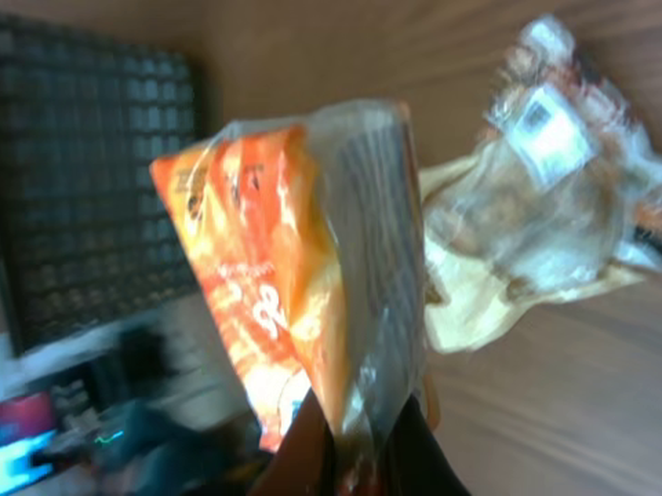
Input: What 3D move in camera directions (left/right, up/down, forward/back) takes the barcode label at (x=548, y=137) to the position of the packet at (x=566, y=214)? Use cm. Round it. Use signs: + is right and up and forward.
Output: [1, -4, 1]
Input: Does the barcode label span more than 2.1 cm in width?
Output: Yes
